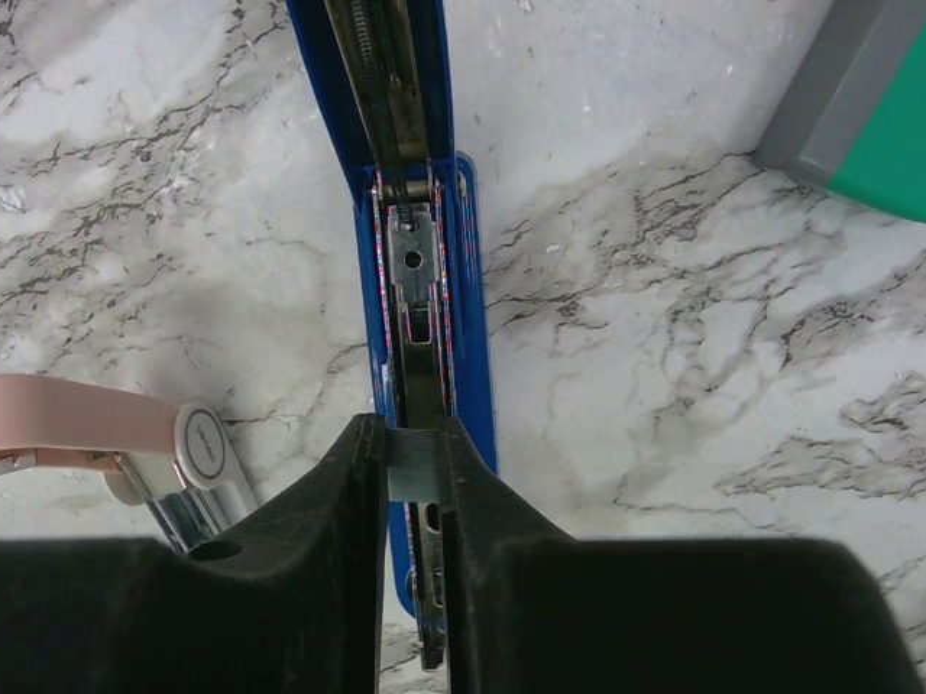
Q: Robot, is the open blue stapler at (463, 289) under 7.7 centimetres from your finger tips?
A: yes
